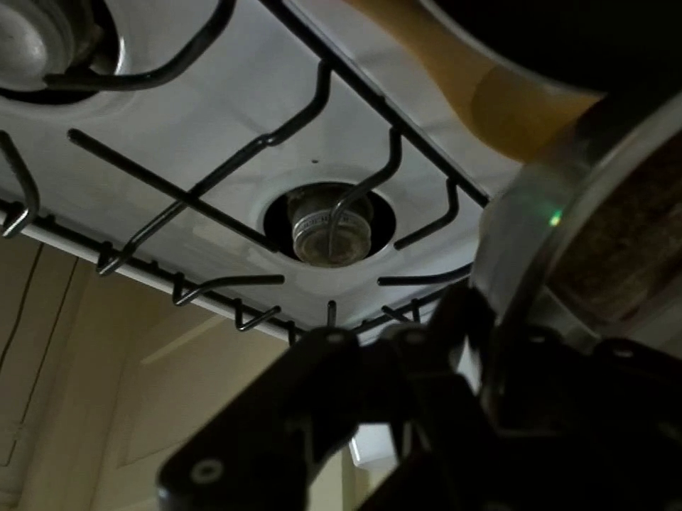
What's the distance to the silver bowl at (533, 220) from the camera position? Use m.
approximately 0.12 meters
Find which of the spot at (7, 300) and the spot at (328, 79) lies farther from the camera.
the spot at (7, 300)
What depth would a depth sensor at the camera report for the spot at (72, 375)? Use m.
approximately 1.42 meters
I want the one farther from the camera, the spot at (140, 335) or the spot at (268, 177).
the spot at (140, 335)
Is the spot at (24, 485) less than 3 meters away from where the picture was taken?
yes
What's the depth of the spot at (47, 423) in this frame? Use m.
approximately 1.34 meters
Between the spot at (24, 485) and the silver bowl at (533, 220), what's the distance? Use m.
approximately 1.48 meters
